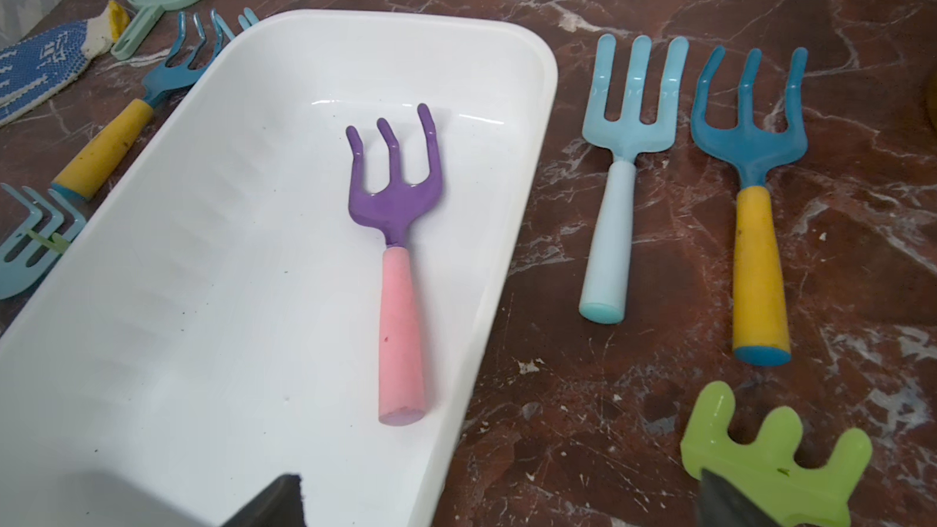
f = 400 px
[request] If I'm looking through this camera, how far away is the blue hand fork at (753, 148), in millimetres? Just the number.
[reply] 267
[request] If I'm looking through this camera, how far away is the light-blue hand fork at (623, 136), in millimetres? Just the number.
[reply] 285
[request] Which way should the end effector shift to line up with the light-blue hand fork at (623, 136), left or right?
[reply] right
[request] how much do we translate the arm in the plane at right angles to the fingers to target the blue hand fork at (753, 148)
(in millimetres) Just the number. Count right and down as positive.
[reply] (171, -34)
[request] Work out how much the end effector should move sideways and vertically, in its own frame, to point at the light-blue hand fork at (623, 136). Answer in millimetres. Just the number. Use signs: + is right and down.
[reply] (90, -38)
